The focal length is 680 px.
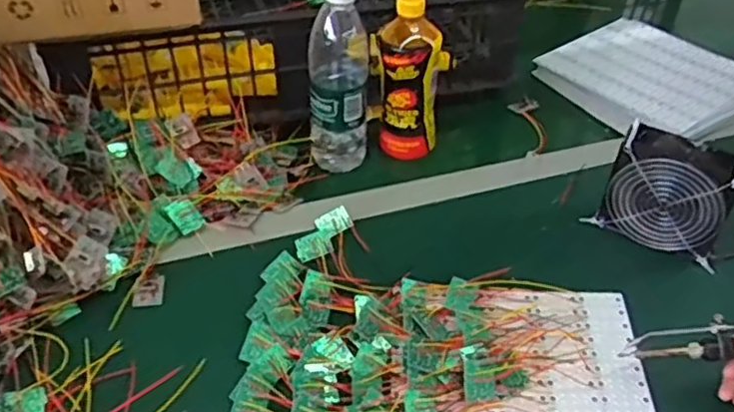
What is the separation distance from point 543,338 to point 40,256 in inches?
17.78

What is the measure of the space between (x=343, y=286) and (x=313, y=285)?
2.9 centimetres

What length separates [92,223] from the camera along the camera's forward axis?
66.6cm

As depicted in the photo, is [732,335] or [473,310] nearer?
[732,335]

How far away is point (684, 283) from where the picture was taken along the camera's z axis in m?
0.732

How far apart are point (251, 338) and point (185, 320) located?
7.3 centimetres

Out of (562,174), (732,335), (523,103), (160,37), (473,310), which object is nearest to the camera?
(732,335)

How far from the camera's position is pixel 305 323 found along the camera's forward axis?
0.625 m

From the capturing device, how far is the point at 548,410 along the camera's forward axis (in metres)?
0.579

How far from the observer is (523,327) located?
2.079 ft

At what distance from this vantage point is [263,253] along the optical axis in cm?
69.7

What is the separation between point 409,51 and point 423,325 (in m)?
0.302

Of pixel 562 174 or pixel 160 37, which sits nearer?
pixel 160 37

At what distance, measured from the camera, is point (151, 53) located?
2.562 ft

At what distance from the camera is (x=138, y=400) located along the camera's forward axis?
0.563 meters

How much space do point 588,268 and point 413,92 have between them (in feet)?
0.914

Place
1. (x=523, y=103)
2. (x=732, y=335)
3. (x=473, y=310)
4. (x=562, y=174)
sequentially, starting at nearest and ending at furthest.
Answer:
(x=732, y=335), (x=473, y=310), (x=562, y=174), (x=523, y=103)

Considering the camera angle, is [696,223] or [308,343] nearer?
[308,343]

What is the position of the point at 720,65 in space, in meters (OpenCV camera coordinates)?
(0.509, -0.203, 0.955)

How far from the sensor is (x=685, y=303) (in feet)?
2.414

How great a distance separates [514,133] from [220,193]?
40.3 centimetres

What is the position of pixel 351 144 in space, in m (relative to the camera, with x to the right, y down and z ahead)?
(-0.018, -0.074, 0.830)

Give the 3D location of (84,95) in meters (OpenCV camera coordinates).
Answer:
(-0.297, -0.117, 0.747)
